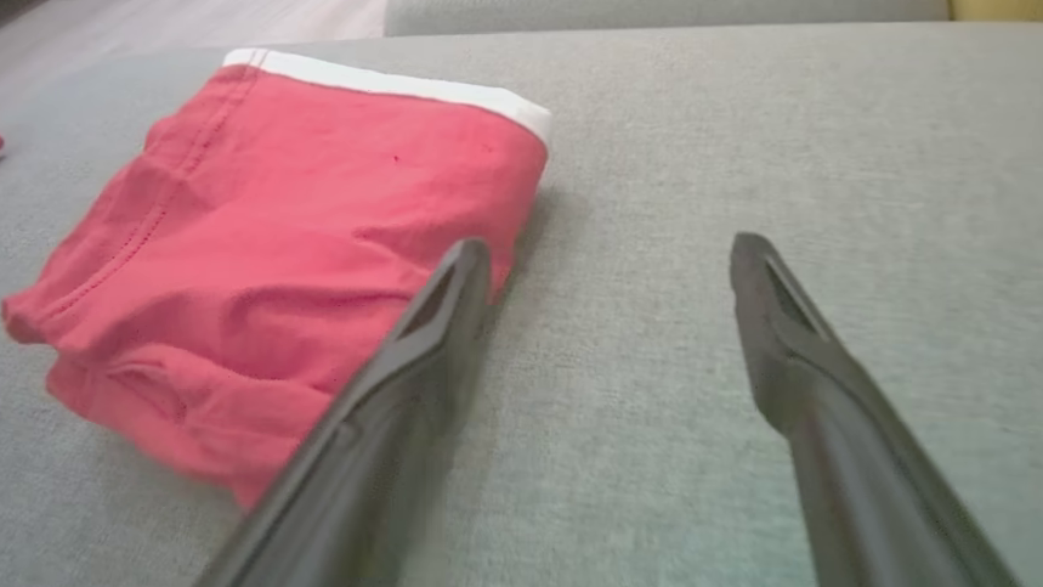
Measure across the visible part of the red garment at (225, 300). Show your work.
Real span ≈ 16.7 cm
Edge pixels: (96, 422), (457, 84)
Apparent span = √((457 - 96)² + (422 - 84)²) = 495 px
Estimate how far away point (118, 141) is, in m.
0.369
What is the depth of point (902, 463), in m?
0.065
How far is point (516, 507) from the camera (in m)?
0.173
